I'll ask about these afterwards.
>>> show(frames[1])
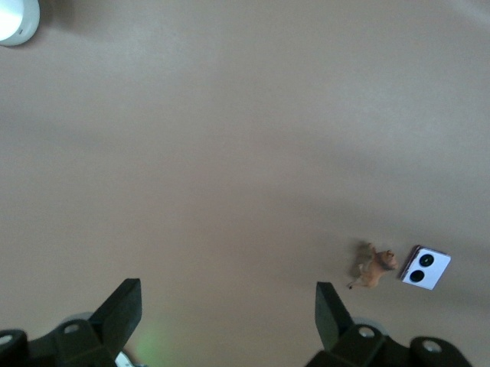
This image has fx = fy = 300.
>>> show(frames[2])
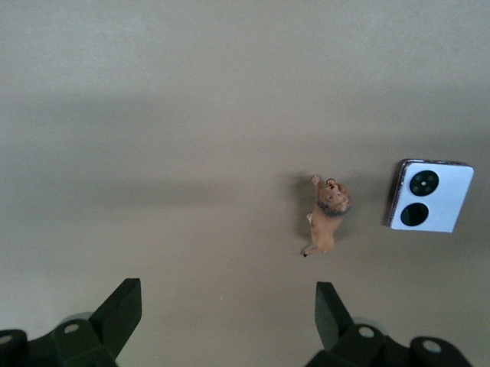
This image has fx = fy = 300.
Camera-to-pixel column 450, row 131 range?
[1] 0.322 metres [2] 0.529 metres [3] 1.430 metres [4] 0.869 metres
1
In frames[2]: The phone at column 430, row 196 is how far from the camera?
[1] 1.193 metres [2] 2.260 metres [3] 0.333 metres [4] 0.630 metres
3
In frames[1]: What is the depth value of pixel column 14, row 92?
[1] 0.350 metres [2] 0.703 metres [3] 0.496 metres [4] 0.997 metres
3
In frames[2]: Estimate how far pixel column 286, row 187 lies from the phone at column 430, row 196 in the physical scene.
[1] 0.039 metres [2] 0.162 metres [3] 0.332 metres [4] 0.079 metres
2
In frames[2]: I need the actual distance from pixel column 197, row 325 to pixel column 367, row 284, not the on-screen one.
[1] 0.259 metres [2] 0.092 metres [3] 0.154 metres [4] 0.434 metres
1
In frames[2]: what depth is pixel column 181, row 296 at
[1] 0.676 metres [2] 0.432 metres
2
